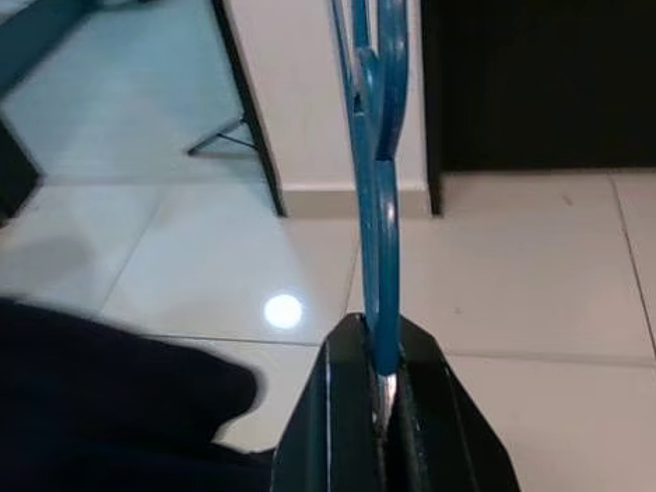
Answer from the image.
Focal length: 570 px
true distance the surface at [340, 366] to the surface at [290, 442]: 0.5 in
camera-nearest of the surface at [378, 357] and the surface at [634, 250]: The surface at [378, 357]
the surface at [449, 466] camera distance: 2.7 in
greater camera distance (the surface at [270, 178], the surface at [340, 366]): The surface at [270, 178]
direct distance the surface at [449, 466]–the surface at [634, 250]: 45.3 in
viewer distance to the surface at [259, 17]: 38.3 in
the surface at [290, 442] observed depth: 2.9 in
distance the surface at [270, 178] to the surface at [378, 357]: 47.5 in
